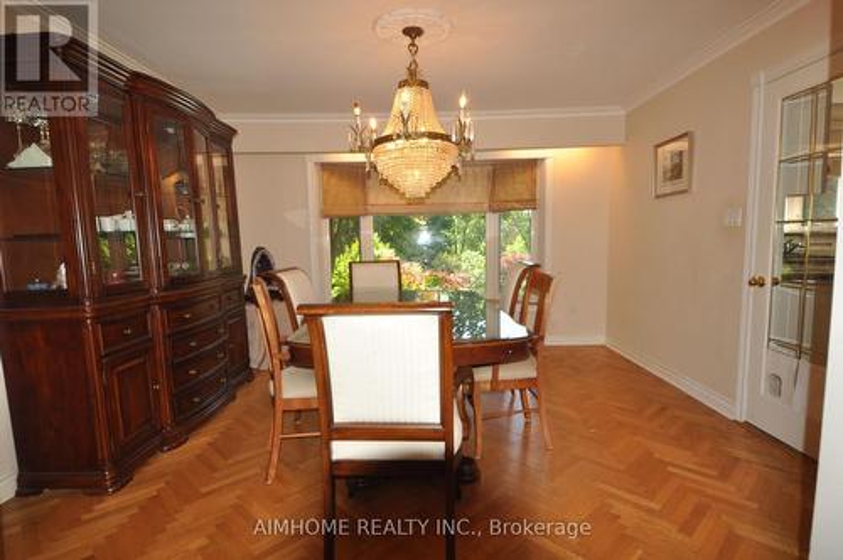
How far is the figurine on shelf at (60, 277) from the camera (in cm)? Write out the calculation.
Edges: (61, 262), (60, 289)
Actual size ≈ 12.3 cm
Size in pixels = sqrt((61 - 60)^2 + (289 - 262)^2) = 27 px
Focal length ≈ 400 px
Distance = focal length * actual size / size in pixels = 400 * 12.3 / 27 = 182.2 cm
